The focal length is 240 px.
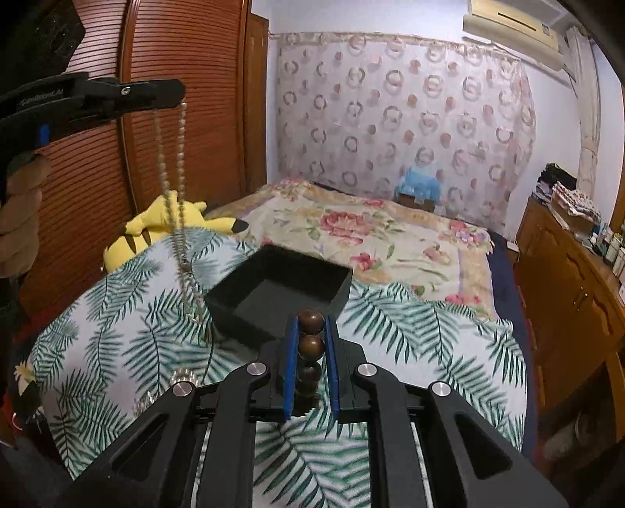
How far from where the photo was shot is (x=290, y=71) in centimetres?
170.0

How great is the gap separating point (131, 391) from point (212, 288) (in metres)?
0.17

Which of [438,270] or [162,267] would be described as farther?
[438,270]

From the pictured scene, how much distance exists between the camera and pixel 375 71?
4.726 feet

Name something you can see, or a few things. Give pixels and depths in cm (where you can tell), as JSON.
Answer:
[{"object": "leaf-print cloth", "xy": [430, 344], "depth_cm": 26.1}, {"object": "long double strand", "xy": [181, 246]}, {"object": "open black square box", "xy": [281, 289], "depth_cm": 33.5}]

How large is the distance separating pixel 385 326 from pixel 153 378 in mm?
291

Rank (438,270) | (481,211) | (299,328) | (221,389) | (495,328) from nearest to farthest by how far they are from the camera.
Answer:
(221,389) < (299,328) < (495,328) < (438,270) < (481,211)

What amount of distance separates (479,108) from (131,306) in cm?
222.3

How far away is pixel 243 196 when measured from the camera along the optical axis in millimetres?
1434

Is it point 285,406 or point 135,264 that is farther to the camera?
point 135,264

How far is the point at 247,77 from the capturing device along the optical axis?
1049 mm

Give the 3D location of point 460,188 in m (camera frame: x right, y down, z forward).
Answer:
(1.219, -0.612, 1.629)

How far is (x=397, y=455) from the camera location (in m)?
0.04

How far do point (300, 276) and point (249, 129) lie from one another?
1.29m

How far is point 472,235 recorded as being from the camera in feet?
3.58

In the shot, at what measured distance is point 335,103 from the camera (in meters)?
1.74

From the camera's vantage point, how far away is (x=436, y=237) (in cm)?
107.7

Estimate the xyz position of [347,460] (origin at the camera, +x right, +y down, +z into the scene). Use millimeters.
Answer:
(32, 174, 159)
